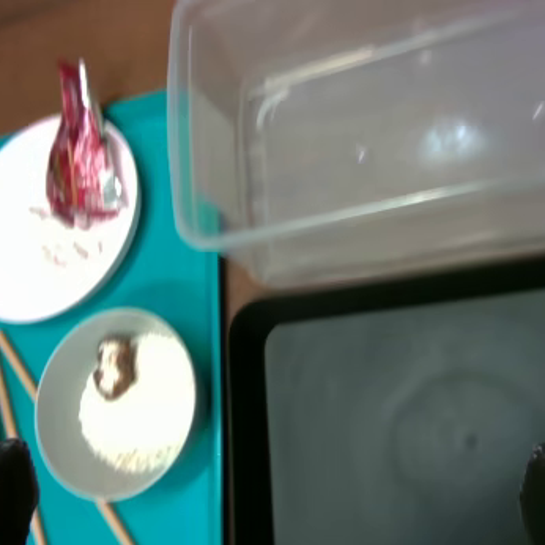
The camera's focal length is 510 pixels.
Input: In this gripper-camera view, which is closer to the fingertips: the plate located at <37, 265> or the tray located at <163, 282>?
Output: The tray
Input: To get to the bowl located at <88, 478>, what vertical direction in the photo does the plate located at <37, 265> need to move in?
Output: Down
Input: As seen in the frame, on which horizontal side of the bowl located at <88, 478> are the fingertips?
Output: Right
